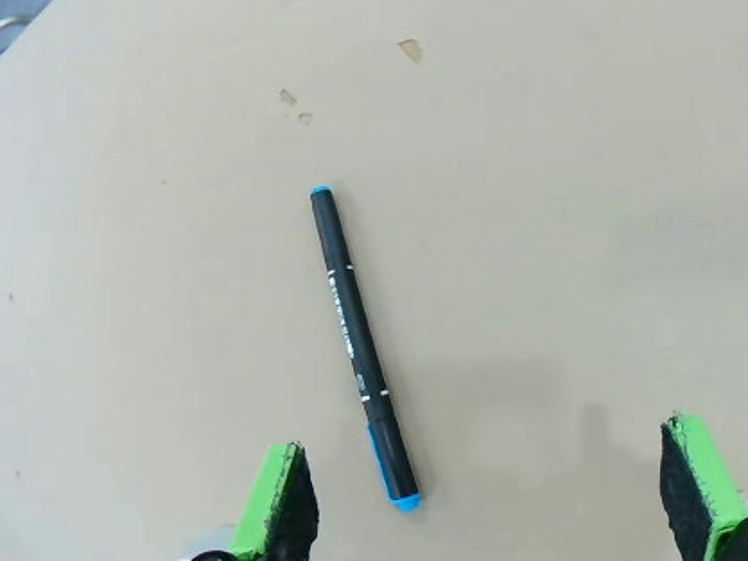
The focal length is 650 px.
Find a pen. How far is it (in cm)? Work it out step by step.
Location: (363, 346)
Edges: (314, 188), (407, 510)
Size in the image = sqrt((407 - 314)**2 + (510 - 188)**2) = 335 px
Actual size ~ 13.1 cm
Depth = focal length * actual size / size in the image = 650 * 13.1 / 335 = 25.4 cm
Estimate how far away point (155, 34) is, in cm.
28.7
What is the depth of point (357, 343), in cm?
24.4
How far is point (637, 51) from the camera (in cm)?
24.7
